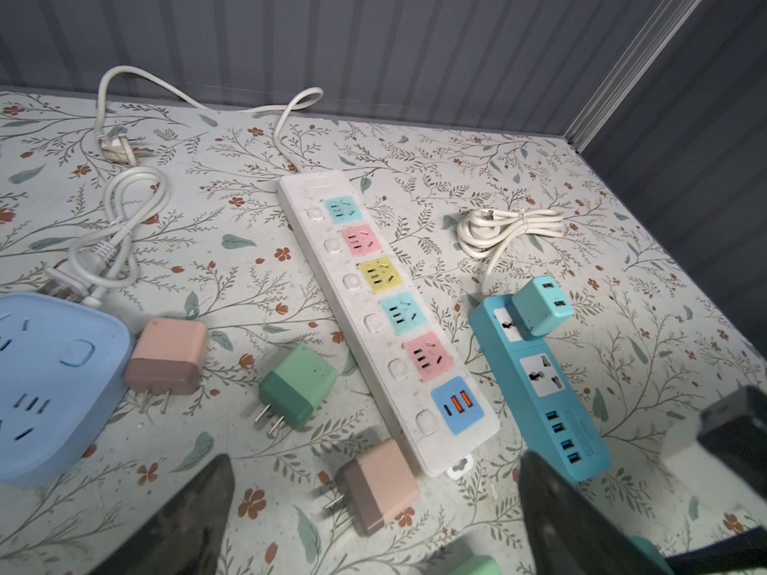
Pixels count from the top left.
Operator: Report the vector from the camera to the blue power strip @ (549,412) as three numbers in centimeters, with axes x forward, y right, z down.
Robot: (27.2, 14.6, 9.9)
